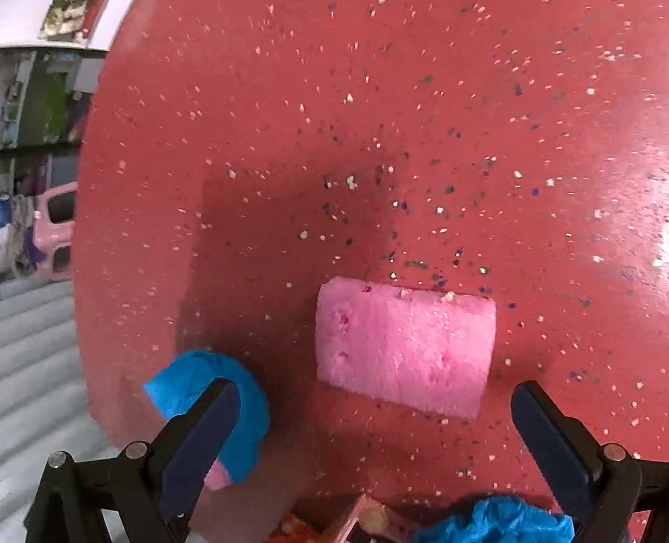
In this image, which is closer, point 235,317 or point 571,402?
point 571,402

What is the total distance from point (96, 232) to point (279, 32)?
10.42 inches

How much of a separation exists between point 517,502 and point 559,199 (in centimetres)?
15.0

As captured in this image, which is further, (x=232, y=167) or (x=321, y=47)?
(x=232, y=167)

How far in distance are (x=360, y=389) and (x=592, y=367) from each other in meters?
0.101

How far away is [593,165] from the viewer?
8.8 centimetres

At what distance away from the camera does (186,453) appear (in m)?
0.071

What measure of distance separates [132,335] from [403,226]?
0.274 metres

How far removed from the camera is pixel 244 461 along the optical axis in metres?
0.168

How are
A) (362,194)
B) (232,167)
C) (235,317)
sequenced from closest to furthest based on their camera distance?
(362,194) → (232,167) → (235,317)

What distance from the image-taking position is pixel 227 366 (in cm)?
17.4

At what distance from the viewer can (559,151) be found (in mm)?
94

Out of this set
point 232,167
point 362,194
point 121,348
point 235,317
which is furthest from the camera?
point 121,348

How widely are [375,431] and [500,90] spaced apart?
170 mm

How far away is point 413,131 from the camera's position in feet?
0.390

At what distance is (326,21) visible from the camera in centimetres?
12.3

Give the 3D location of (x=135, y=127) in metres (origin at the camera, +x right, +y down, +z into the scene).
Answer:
(-0.160, -0.114, 0.206)

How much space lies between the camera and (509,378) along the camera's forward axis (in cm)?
12.0

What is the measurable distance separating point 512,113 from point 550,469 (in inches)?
4.82

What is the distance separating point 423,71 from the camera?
111 millimetres

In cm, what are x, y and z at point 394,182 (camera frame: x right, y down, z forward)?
(2.3, -3.6, 12.7)

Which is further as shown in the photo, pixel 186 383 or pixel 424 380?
pixel 186 383

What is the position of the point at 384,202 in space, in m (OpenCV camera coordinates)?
(0.020, -0.028, 0.131)
